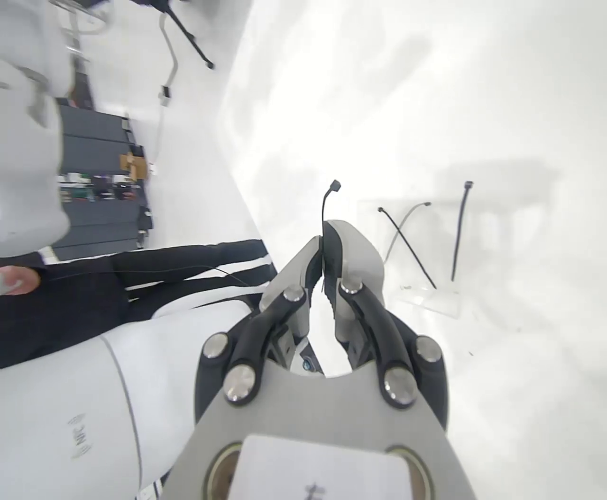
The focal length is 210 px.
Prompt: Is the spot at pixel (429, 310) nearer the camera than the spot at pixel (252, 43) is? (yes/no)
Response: Yes.

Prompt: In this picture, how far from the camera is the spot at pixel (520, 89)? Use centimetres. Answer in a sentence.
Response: The depth is 15 cm.

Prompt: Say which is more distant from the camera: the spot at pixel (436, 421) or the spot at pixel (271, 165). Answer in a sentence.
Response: The spot at pixel (271, 165) is more distant.

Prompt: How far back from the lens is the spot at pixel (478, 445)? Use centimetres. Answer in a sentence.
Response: I'd estimate 20 cm.

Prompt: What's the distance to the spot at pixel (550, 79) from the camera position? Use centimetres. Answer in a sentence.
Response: I'd estimate 14 cm.

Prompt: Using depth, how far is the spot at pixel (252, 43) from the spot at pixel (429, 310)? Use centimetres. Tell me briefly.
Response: roughly 47 cm

